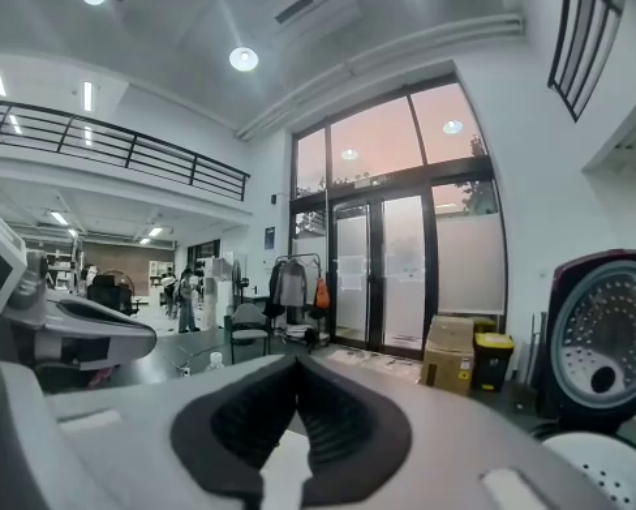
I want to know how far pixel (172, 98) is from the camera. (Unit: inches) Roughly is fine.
About 108 inches.
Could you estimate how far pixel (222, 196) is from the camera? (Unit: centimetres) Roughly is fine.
About 360 centimetres.
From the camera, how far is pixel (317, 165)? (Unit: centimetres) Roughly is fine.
About 373 centimetres.
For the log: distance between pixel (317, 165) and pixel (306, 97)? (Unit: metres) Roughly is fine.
About 1.41 metres.
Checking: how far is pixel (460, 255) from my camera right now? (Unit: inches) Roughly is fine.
About 90 inches.
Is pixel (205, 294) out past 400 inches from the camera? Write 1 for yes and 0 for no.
0
